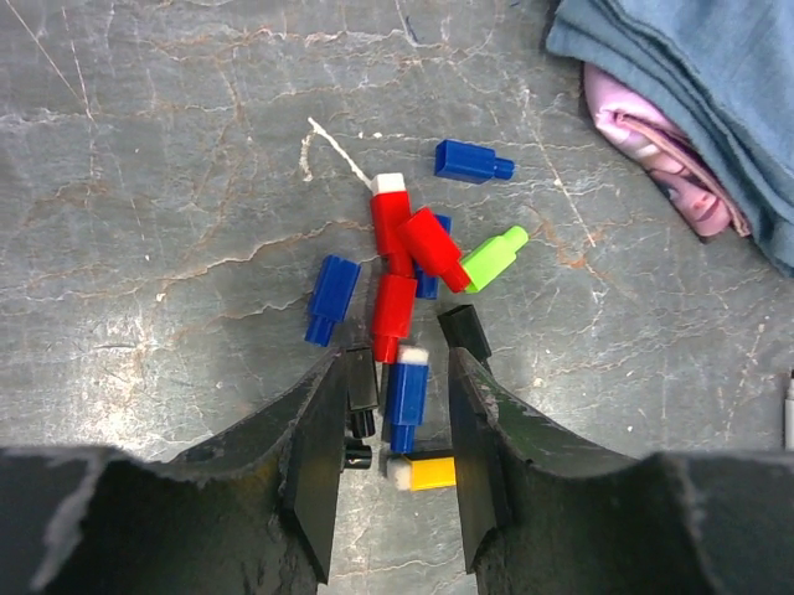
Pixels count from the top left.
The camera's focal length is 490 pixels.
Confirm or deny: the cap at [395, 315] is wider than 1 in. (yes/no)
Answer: no
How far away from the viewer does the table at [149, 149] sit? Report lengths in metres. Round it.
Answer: 0.17 m
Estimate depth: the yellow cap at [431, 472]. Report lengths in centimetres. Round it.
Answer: 19 cm
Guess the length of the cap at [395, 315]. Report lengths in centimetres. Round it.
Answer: 3 cm
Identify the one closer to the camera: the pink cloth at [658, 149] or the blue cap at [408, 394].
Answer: the blue cap
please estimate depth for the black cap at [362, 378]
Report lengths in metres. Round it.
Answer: 0.18 m
